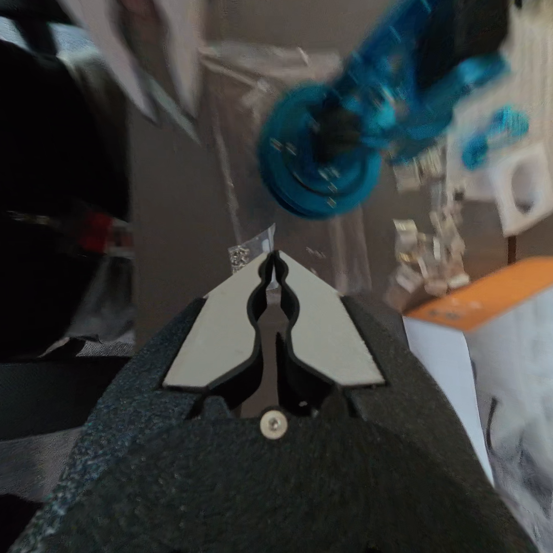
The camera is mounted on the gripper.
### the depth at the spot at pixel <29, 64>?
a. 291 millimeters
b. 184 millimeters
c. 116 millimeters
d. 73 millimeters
a.

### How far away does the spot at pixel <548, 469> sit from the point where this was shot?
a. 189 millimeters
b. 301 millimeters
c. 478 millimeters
b.

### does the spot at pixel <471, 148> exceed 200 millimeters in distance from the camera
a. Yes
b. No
a.

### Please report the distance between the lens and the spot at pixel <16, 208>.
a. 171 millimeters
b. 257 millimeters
b.

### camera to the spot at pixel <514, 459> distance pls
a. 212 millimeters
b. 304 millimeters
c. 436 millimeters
b.

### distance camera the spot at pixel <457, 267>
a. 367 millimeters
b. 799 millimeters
a.

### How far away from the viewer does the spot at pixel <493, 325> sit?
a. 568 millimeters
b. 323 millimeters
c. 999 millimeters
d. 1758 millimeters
b.

